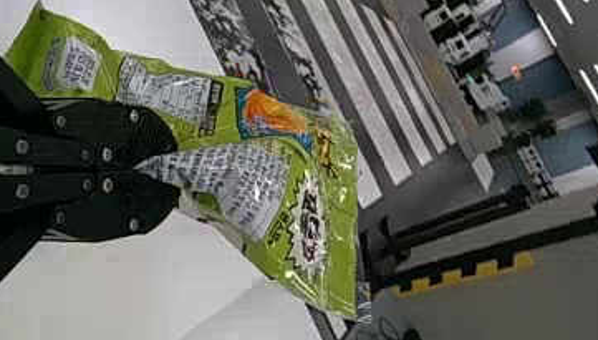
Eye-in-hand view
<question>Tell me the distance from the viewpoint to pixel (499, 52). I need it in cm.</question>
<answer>1230.2 cm.</answer>
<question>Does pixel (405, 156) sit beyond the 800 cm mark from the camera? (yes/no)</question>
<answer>No.</answer>
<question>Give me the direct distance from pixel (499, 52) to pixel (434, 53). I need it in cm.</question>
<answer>743.4 cm.</answer>
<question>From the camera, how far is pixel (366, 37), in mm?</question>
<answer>4232 mm.</answer>
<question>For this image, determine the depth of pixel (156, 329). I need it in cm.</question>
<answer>33.0 cm.</answer>
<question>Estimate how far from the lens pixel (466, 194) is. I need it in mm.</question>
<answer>4750 mm.</answer>
